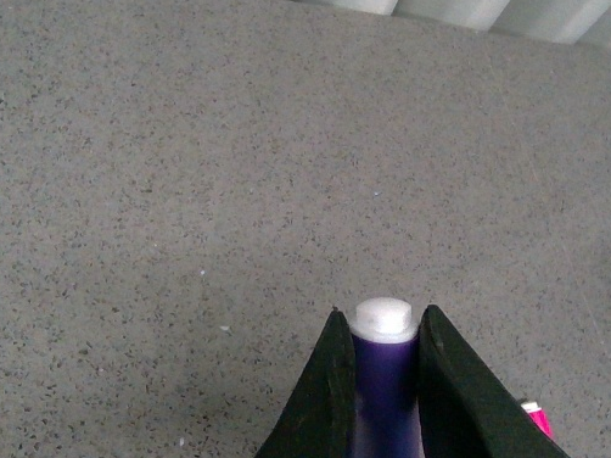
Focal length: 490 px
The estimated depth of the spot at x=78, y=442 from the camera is 24.3 centimetres.
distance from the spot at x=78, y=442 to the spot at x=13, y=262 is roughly 10.4 centimetres
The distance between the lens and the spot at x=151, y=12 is 39.9 centimetres.
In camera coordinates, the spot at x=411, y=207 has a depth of 37.3 centimetres.
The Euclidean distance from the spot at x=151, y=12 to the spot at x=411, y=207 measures 26.4 centimetres.
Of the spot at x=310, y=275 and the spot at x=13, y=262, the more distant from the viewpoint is the spot at x=310, y=275.
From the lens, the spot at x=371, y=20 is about 47.5 centimetres away.
